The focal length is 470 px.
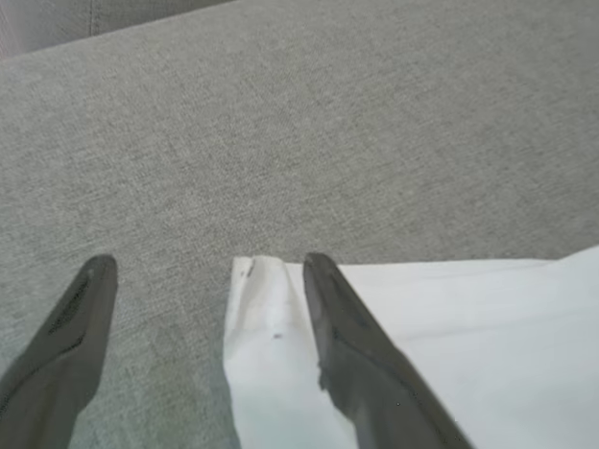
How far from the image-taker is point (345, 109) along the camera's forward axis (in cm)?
18.6

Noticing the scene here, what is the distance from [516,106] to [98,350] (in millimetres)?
190

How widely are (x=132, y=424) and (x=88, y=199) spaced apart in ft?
0.24

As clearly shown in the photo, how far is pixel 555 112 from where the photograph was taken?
21.1 centimetres

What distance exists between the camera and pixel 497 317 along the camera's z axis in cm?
14.7

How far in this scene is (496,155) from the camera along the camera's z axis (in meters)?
0.19

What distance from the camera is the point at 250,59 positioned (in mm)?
190

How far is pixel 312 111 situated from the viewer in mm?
183

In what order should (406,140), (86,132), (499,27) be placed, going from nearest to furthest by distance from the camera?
(86,132), (406,140), (499,27)

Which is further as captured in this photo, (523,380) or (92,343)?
(523,380)

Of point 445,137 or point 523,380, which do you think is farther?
point 445,137

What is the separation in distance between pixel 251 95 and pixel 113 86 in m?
0.05

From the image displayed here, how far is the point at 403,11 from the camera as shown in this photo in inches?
8.82

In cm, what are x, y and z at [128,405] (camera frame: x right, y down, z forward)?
(-4.7, 5.0, 12.3)

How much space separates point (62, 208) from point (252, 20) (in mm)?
118

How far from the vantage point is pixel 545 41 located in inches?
9.14

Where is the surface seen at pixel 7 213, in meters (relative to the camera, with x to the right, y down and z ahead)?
(-0.093, -0.004, 0.136)

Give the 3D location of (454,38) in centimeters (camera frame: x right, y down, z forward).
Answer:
(6.6, -8.1, 22.0)

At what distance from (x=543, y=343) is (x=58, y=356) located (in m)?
0.13

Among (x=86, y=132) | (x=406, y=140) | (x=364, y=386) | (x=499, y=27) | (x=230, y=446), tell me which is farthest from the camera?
(x=499, y=27)

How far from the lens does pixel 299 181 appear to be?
16.7 centimetres

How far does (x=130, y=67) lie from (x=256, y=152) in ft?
0.20

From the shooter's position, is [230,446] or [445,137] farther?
[445,137]
